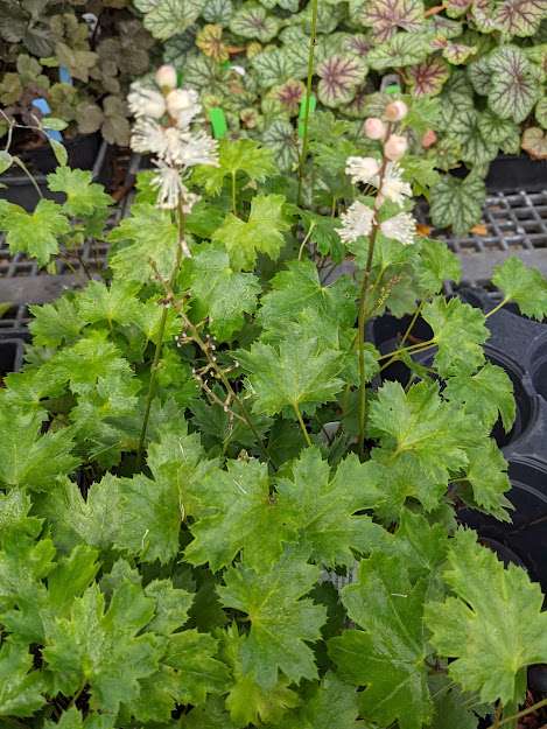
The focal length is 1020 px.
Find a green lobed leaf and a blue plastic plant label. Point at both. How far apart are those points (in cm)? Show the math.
Green lobed leaf: pixel (276, 617), depth ≈ 54.8 cm
Blue plastic plant label: pixel (46, 112), depth ≈ 107.5 cm
Gap in the image plane ≈ 46.7 cm
Depth gap = 107.5 - 54.8 = 52.7 cm
Total distance = √(gap in the image plane² + depth gap²) = √(46.7² + 52.7²) = 70.4 cm
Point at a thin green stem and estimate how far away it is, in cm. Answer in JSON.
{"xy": [364, 317], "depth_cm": 57.5}
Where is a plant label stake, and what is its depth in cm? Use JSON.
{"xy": [303, 111], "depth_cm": 83.6}
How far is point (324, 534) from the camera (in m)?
0.566
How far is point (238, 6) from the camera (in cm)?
118.7
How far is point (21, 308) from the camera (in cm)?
95.0
